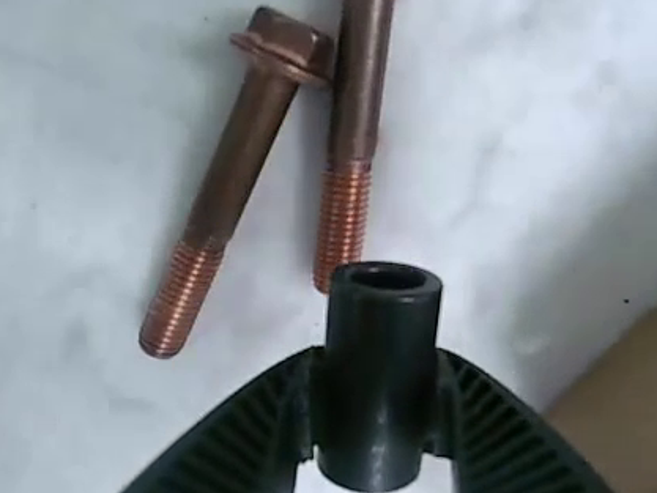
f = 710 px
Q1. How much larger is the depth of the spot at pixel (226, 317) than that of the spot at pixel (260, 484)?
A1. Just about 58 millimeters.

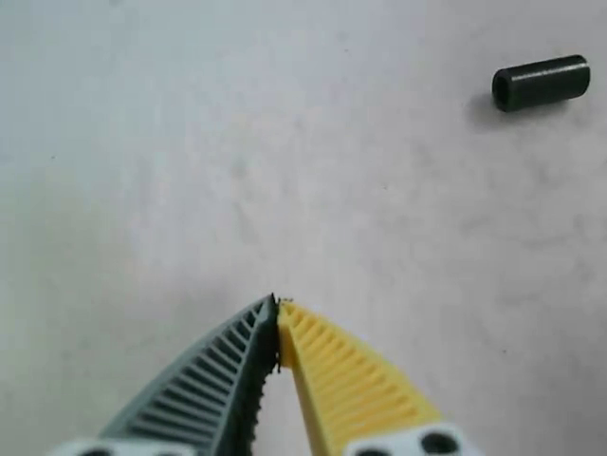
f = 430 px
Q2. How much larger is the depth of the spot at pixel (85, 139) than that of the spot at pixel (56, 351)?
A2. Just about 37 millimeters.

